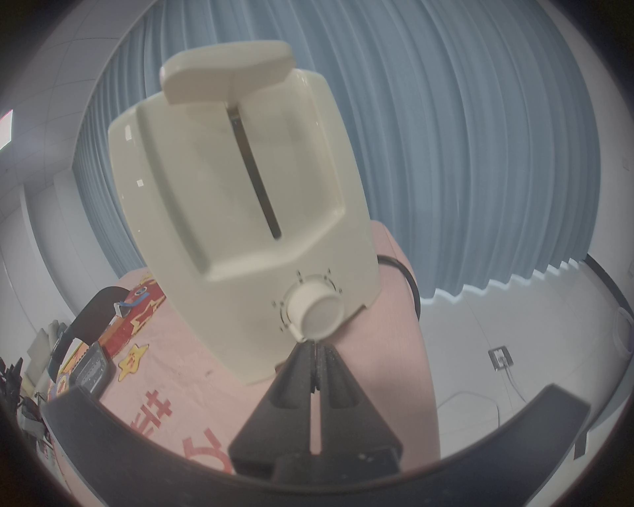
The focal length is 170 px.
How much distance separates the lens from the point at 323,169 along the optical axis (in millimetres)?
83

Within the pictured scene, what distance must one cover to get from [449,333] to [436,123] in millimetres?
992

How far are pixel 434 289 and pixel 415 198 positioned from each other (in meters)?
0.560

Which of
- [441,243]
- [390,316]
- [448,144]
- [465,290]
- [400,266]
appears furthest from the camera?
[465,290]

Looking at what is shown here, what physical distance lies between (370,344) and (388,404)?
4.0cm

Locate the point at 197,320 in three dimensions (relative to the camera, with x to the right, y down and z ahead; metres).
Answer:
(-0.057, 0.032, 0.068)

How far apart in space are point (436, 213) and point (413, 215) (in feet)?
0.360

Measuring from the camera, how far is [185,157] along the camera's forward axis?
0.166 ft

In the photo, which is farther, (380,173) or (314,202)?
(380,173)

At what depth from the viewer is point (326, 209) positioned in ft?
0.294

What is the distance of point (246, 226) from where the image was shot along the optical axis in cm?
7.1

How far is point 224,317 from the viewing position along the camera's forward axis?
73 mm

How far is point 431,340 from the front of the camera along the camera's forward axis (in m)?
0.724

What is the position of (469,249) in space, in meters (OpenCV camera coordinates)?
(0.784, -0.019, 0.703)

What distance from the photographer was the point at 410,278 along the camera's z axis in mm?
149

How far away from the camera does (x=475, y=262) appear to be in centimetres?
72.6

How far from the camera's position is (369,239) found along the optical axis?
108mm

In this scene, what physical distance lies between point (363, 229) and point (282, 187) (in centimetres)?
5.4

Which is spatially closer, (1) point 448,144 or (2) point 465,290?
(1) point 448,144

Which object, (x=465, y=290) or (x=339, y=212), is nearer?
(x=339, y=212)

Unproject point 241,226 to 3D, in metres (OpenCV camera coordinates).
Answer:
(-0.033, -0.011, 0.070)

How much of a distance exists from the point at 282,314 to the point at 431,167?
0.803 meters

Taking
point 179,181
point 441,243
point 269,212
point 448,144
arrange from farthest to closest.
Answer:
1. point 441,243
2. point 448,144
3. point 269,212
4. point 179,181
